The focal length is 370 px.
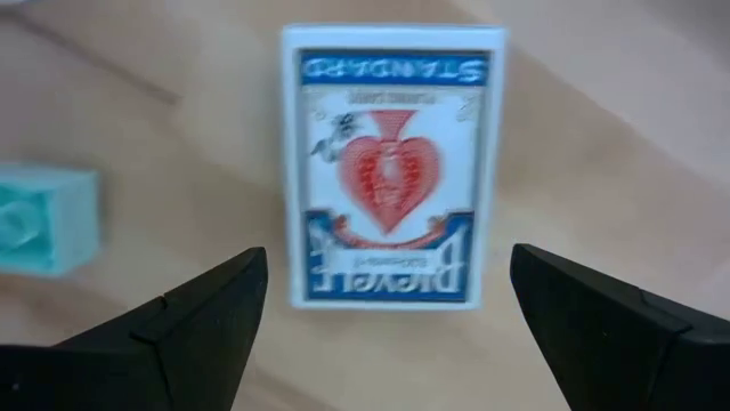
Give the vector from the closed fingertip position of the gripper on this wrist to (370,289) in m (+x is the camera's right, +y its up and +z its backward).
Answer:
(-0.008, -0.011, -0.021)

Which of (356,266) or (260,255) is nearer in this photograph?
(260,255)

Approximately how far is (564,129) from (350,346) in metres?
0.119

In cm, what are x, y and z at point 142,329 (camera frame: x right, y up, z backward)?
(-3.7, -2.1, -6.2)

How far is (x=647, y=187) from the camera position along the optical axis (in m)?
0.139

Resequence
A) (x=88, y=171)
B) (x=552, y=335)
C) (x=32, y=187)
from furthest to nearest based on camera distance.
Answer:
(x=88, y=171) > (x=32, y=187) > (x=552, y=335)

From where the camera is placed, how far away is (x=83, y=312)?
15.5cm

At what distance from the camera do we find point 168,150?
0.447 feet

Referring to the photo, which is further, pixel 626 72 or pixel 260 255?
pixel 626 72

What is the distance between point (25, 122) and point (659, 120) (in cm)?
22.9

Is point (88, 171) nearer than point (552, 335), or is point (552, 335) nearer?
point (552, 335)

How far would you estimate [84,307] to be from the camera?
0.154 m

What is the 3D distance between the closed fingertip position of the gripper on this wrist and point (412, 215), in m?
0.021

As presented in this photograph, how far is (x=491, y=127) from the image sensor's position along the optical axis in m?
0.116

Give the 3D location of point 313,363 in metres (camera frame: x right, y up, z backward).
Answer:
(-0.021, -0.069, -0.160)

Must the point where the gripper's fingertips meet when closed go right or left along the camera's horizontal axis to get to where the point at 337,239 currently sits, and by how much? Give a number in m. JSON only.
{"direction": "left", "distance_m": 0.019}

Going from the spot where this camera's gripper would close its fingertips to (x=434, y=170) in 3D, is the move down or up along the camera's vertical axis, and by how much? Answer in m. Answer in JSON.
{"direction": "up", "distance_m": 0.029}

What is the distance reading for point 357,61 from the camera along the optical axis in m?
0.110

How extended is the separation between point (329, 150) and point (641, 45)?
11.3 cm

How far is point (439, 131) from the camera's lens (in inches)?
4.56

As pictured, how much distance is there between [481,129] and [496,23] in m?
0.039

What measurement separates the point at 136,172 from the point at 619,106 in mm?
178

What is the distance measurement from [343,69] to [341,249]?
2.27 inches

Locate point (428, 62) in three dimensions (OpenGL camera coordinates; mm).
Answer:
(19, 42, -110)

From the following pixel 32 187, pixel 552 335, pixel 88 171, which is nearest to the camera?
pixel 552 335

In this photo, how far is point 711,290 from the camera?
14.9cm

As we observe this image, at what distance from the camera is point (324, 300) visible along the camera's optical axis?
131 millimetres
